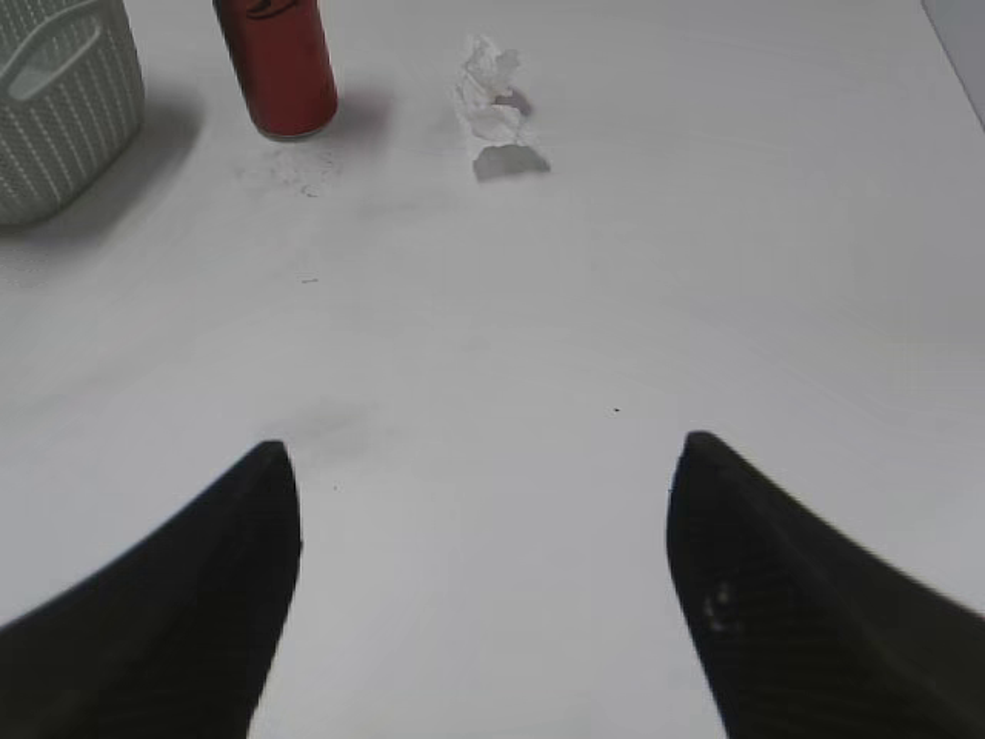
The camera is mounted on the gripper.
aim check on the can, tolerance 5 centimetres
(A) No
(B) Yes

(A)

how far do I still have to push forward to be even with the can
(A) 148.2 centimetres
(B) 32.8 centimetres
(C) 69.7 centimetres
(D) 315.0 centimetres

(B)

